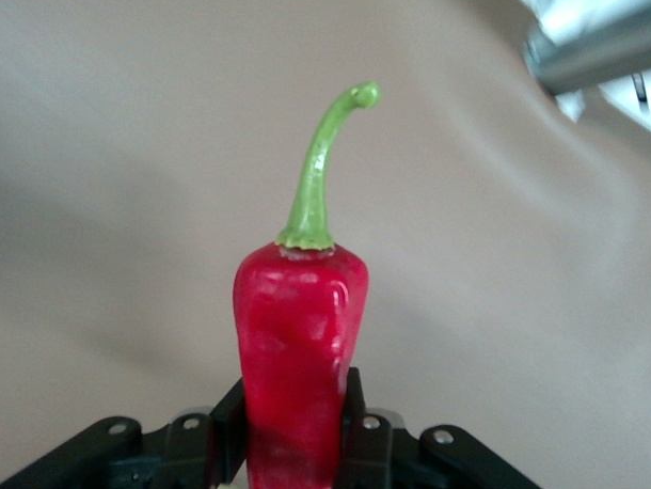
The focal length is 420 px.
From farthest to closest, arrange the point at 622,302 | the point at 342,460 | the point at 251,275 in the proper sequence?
the point at 622,302 → the point at 251,275 → the point at 342,460

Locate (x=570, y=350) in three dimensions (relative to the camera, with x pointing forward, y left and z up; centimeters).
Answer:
(39.2, -23.5, -10.2)

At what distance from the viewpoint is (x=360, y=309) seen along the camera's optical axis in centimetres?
12.4

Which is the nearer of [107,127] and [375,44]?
[107,127]

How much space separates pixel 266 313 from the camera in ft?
0.383

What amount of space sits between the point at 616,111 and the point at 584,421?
299mm

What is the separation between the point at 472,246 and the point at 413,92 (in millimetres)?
136

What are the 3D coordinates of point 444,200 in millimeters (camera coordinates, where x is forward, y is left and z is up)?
(341, -98, 36)

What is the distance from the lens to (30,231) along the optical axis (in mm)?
268

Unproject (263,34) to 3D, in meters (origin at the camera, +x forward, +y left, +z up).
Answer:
(0.292, 0.044, 0.148)

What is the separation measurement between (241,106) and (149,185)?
0.084 m

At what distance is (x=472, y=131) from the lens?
0.341m

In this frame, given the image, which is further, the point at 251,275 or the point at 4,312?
the point at 4,312

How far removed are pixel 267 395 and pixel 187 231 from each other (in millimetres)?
196

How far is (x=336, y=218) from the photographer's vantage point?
32.0 cm

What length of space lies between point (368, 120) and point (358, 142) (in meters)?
0.019

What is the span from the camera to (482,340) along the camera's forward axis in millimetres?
366

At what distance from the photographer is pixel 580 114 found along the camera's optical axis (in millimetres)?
364

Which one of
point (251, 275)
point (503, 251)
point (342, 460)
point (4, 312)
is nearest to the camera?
point (342, 460)

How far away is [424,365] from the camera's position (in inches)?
13.93

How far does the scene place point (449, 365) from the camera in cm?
36.0

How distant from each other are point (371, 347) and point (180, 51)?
261 mm

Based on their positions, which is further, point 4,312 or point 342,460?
point 4,312
